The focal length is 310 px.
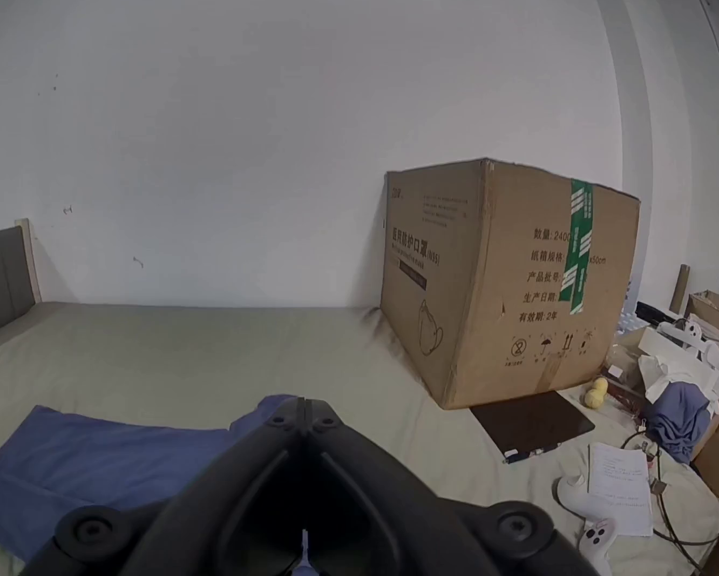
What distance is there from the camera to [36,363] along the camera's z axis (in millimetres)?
482

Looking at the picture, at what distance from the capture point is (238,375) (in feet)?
2.139

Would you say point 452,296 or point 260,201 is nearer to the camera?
point 452,296

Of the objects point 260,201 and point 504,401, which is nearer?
point 504,401

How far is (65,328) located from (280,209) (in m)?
0.874

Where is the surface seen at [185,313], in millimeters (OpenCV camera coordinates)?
(-595, 93, 943)

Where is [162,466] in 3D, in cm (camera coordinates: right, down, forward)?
(-29.8, 29.3, 36.6)

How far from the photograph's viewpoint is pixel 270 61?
2.732ft

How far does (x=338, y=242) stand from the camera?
1084 millimetres

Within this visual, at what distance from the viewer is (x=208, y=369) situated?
2.146 feet

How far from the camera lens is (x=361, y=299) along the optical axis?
3.834ft

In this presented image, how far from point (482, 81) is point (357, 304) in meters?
1.027

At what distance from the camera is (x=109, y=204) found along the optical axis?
84.7 cm

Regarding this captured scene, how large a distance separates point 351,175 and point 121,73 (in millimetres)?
971

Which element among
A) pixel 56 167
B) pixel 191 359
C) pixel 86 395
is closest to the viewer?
pixel 86 395

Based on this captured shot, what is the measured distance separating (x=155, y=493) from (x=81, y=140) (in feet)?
4.022

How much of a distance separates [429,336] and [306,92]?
0.863 m

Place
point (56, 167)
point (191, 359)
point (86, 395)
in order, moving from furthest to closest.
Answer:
point (56, 167) > point (191, 359) > point (86, 395)

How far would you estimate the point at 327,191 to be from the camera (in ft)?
3.349

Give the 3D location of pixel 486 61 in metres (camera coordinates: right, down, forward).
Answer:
(0.558, -0.885, 0.964)

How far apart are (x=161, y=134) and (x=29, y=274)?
0.877 metres

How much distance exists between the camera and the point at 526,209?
503mm

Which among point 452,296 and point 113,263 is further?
point 113,263
